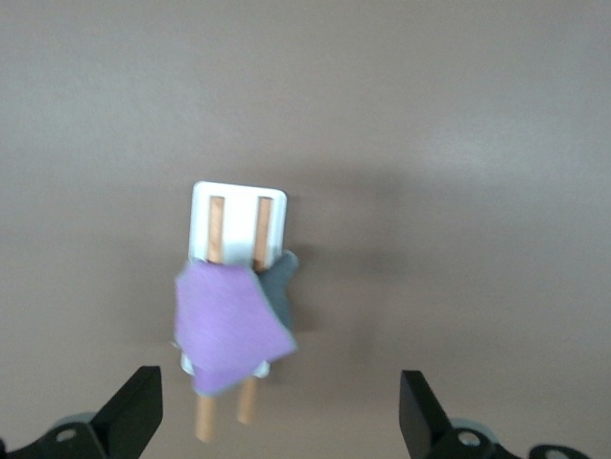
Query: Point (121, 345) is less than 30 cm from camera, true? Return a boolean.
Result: false
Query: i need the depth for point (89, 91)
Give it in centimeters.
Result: Approximately 43.5 cm.
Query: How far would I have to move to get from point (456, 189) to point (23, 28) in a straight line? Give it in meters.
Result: Roughly 0.510 m in a straight line.
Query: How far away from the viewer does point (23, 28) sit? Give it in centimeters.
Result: Point (23, 28) sits about 41.7 cm away.
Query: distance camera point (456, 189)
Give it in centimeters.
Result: Close to 50.5 cm.
